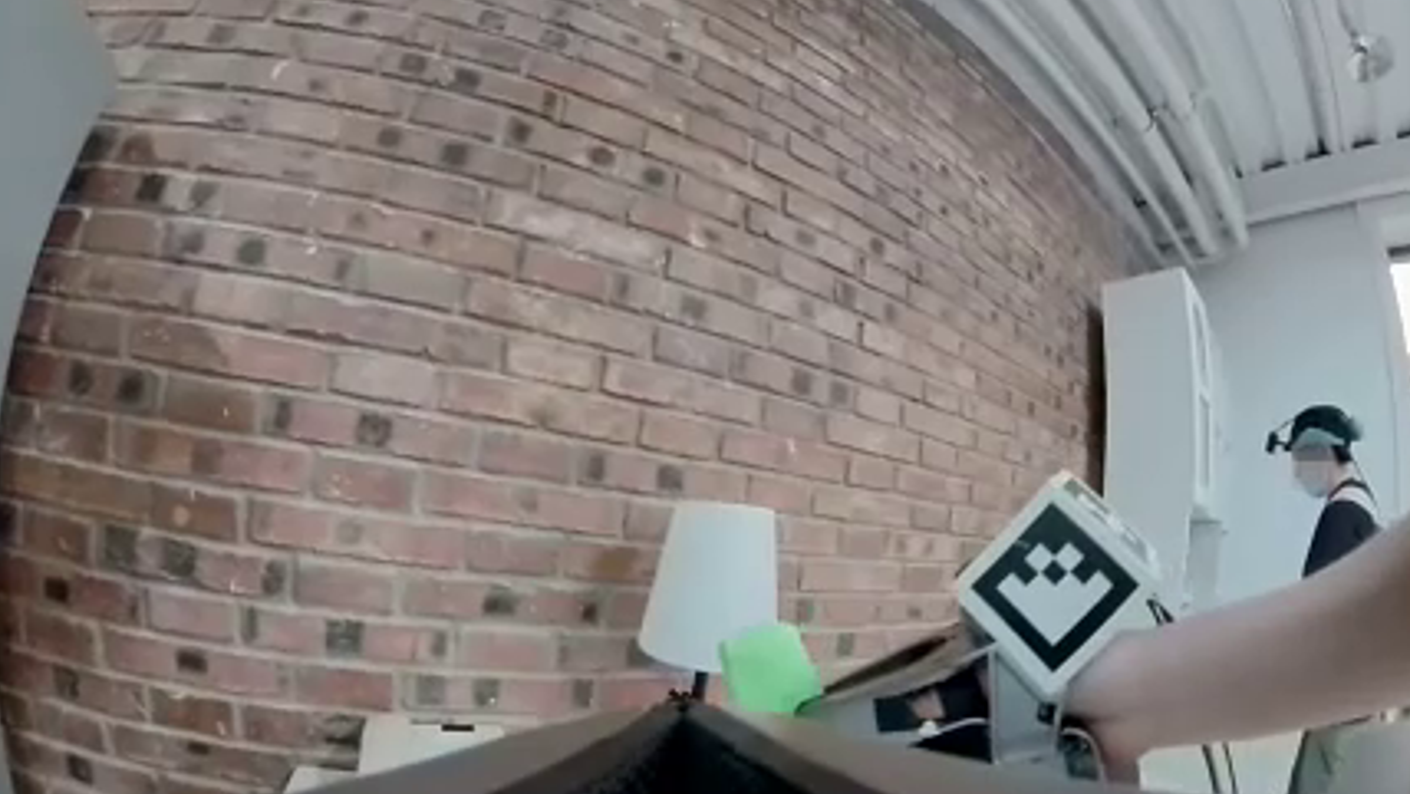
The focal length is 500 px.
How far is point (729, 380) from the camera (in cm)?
69.7
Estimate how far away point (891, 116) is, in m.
0.89
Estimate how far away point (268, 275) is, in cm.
43.3
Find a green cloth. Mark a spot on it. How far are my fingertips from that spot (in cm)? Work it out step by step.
Where the fingertips would meet: at (723, 696), depth ≈ 11.0 cm
Green cloth: at (772, 677), depth ≈ 30.0 cm
Ahead = object depth − fingertip depth = 30.0 − 11.0 = 19.0 cm
Right of the fingertips ≈ 4.5 cm
Down from the fingertips ≈ 8.0 cm
Straight-line distance = √(ahead² + right² + down²) = √(19.0² + 4.5² + 8.0²) = 21.1 cm
